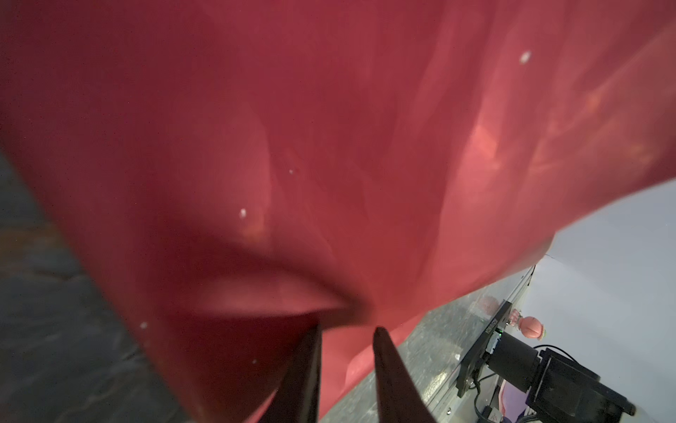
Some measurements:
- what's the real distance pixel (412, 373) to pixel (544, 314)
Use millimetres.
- Roughly 630 mm in a straight line.
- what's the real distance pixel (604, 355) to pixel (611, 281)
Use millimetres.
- Roughly 175 mm in a straight line.
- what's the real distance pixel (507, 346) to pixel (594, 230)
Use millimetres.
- Roughly 364 mm in a straight line.
